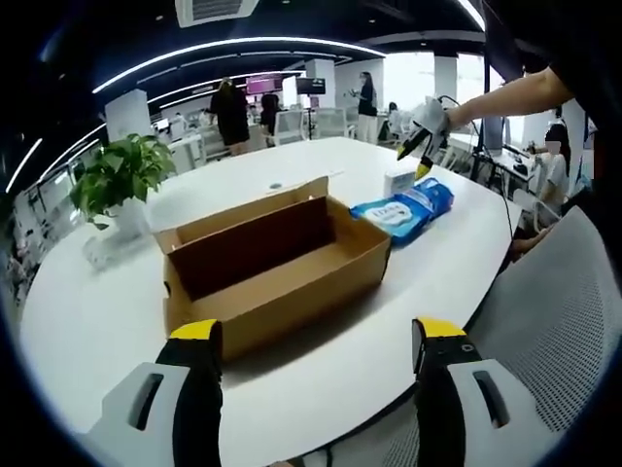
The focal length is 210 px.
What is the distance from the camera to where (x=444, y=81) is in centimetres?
326.1

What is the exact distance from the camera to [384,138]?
3.874 meters

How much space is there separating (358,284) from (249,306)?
0.160 metres

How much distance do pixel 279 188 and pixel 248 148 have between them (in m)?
2.530

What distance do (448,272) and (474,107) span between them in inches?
14.35

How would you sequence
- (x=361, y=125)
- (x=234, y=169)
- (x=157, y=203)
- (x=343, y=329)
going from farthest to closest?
1. (x=361, y=125)
2. (x=234, y=169)
3. (x=157, y=203)
4. (x=343, y=329)

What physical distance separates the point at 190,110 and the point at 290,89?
319.0cm

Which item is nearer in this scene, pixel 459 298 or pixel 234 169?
pixel 459 298

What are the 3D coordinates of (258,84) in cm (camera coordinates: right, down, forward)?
(-99.6, -241.6, 262.8)

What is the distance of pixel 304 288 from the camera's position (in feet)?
0.659

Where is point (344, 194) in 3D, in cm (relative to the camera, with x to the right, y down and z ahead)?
(7.2, -10.4, 56.2)

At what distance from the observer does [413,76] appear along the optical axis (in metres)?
3.819

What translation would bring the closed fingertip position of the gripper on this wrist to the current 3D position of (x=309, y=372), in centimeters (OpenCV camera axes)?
(-0.8, 11.4, 7.6)

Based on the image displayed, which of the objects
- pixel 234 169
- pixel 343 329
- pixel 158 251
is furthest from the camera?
pixel 234 169

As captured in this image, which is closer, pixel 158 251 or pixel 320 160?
pixel 158 251

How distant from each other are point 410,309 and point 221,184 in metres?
0.717

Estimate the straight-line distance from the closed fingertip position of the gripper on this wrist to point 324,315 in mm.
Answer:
143

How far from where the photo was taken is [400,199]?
455 mm

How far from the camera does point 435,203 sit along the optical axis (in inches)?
17.01

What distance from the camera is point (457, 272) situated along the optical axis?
303 mm

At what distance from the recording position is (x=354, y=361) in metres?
0.209

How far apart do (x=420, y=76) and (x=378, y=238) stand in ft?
19.182

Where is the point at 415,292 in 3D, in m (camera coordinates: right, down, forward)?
(0.150, 0.094, 0.284)

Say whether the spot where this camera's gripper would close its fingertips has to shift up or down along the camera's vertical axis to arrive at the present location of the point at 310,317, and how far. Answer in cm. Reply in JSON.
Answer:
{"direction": "down", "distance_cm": 5.5}

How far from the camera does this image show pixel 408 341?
0.220 meters

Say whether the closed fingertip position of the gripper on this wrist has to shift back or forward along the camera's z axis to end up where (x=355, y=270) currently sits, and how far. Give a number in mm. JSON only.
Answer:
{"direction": "forward", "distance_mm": 113}

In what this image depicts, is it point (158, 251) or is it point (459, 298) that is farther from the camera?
point (158, 251)
